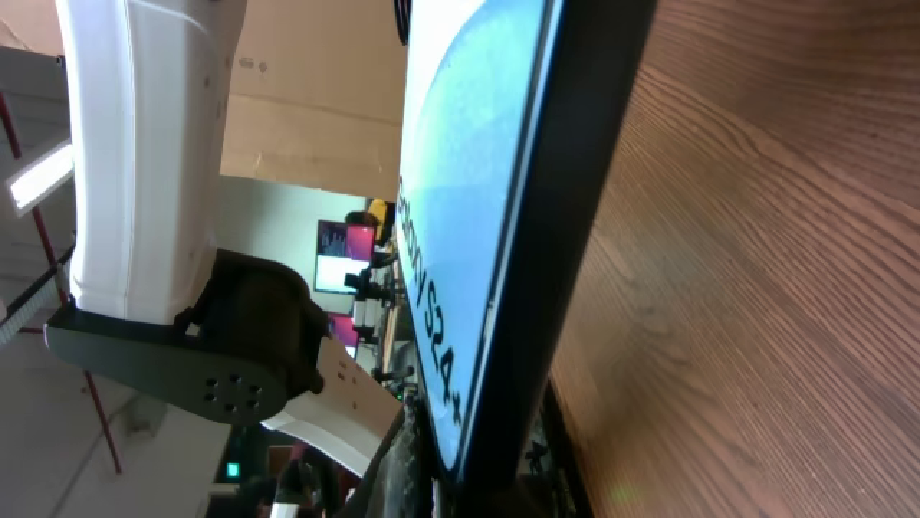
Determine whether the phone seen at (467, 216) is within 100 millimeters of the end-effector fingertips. Yes.
